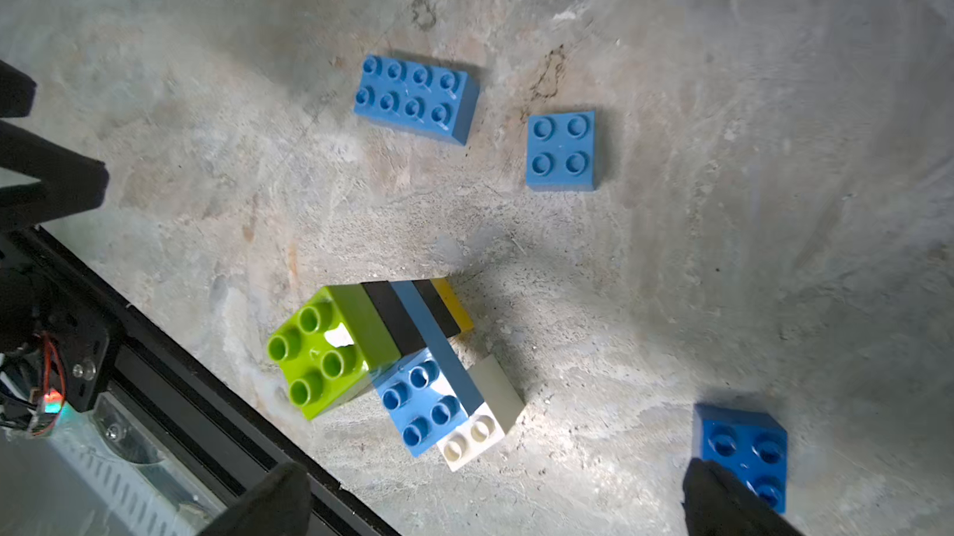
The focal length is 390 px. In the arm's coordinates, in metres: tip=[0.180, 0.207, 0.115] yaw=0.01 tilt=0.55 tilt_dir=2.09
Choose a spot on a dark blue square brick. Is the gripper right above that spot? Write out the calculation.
Dark blue square brick: pixel (737, 438)
Going straight down, the gripper lands at: (554, 367)
Offset right in the image ≈ 0.079 m
Offset up in the image ≈ -0.018 m
Image right, in the arm's axes = (cos(yaw), sin(yaw)) = (cos(0.01), sin(0.01)) = (1.000, 0.010)
Image up, in the arm's axes = (-sin(yaw), cos(yaw)) = (-0.010, 1.000)
Move = offset right * image right + offset up * image up = 0.079 * (1.000, 0.010) + (-0.018) * (-0.010, 1.000) = (0.079, -0.017) m
Goal = tip + move = (0.180, 0.207) + (0.079, -0.017) = (0.259, 0.190) m
Length of the move = sqrt(0.079^2 + (-0.017)^2) = 0.081 m
Lined up (within 0.02 m)? 0.081 >= 0.02, so no
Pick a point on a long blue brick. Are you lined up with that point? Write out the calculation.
Long blue brick: pixel (430, 331)
Going straight down, the gripper lands at: (554, 367)
Offset right in the image ≈ -0.046 m
Offset up in the image ≈ 0.022 m
Image right, in the arm's axes = (cos(yaw), sin(yaw)) = (cos(0.01), sin(0.01)) = (1.000, 0.010)
Image up, in the arm's axes = (-sin(yaw), cos(yaw)) = (-0.010, 1.000)
Move = offset right * image right + offset up * image up = -0.046 * (1.000, 0.010) + 0.022 * (-0.010, 1.000) = (-0.046, 0.022) m
Goal = tip + move = (0.180, 0.207) + (-0.046, 0.022) = (0.134, 0.229) m
Length of the move = sqrt((-0.046)^2 + 0.022^2) = 0.051 m
Lined up (within 0.02 m)? 0.051 >= 0.02, so no
